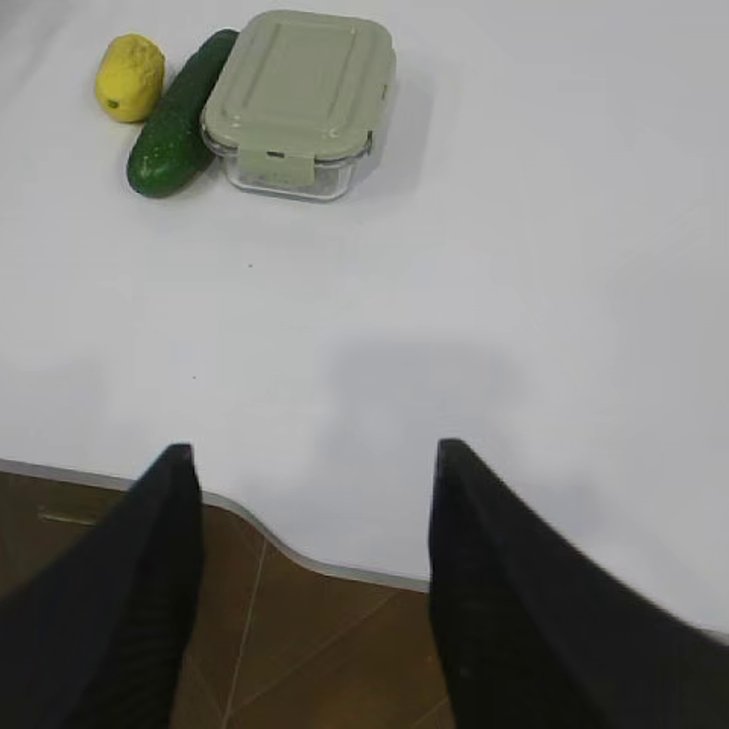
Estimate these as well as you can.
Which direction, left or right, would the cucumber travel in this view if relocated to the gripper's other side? right
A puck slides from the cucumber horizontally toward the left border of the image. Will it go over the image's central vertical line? no
